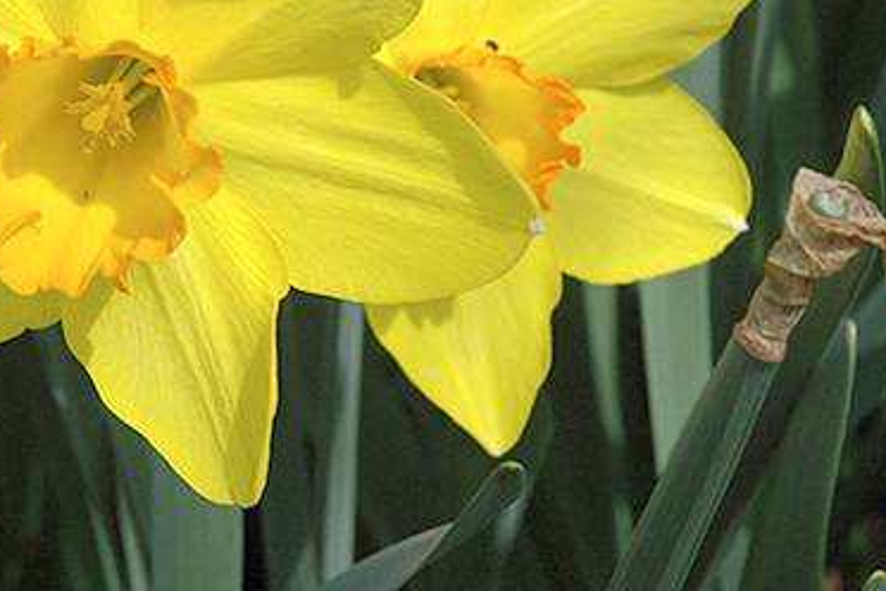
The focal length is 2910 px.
width (the stamen near [113, 103]) = 0.8 cm
